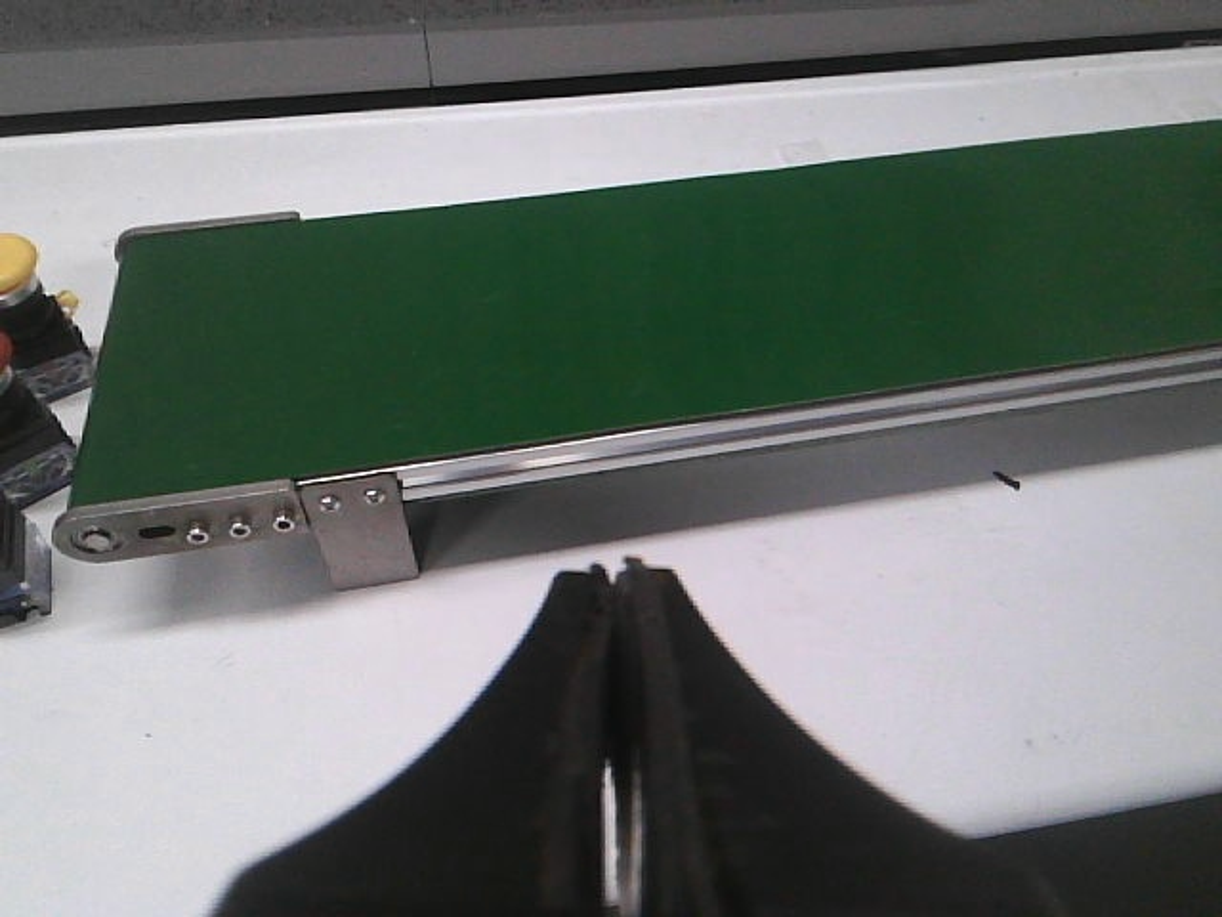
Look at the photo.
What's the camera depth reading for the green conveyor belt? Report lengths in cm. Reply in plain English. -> The depth at the green conveyor belt is 37.1 cm.
